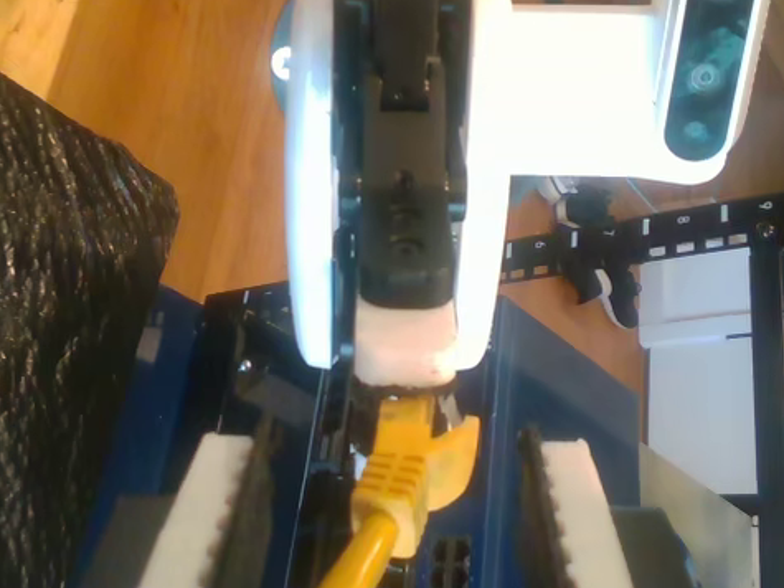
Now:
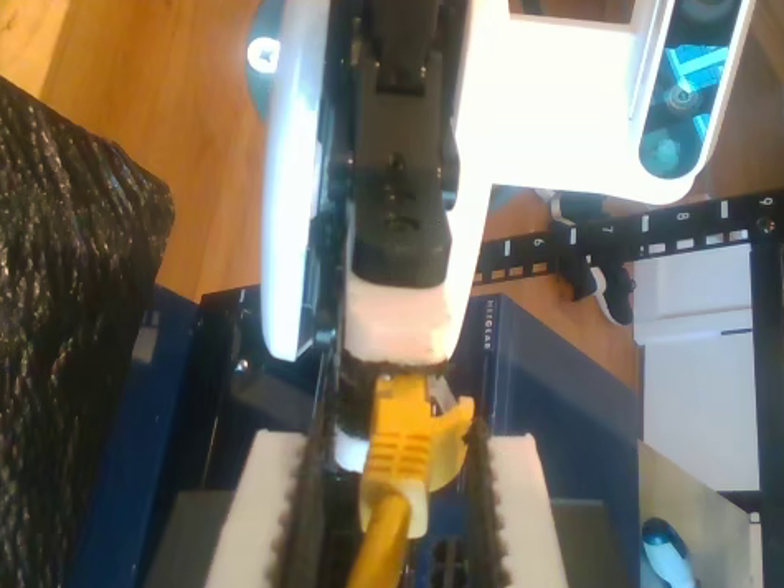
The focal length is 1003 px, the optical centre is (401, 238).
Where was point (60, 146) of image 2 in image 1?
[66, 147]
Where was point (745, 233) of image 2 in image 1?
[744, 237]
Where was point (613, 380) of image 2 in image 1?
[617, 384]
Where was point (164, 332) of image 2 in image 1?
[168, 332]
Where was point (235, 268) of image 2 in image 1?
[239, 269]
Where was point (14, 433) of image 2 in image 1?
[19, 431]
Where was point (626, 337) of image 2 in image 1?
[631, 341]
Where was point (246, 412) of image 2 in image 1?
[250, 412]
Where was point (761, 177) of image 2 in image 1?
[766, 180]
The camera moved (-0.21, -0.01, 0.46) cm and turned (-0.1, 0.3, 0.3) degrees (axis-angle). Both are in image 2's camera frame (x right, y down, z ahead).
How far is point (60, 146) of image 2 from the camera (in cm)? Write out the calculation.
Same point in image 1: (66, 147)
Lens distortion: small
Without the rotation = (66, 147) rotated by (0.1, -0.3, -0.3) degrees = (60, 147)
Shift in y = 147 - 146 = 1 px, too small to triangulate
Depth by eye ≈ 61.8 cm
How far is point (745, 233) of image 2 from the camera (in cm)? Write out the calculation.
Same point in image 1: (744, 237)
Lens distortion: small
Without the rotation = (744, 237) rotated by (0.1, -0.3, -0.3) degrees = (738, 233)
Shift in x = 738 - 745 = -7 px, too small to triangulate
Depth by eye ≈ 53.7 cm
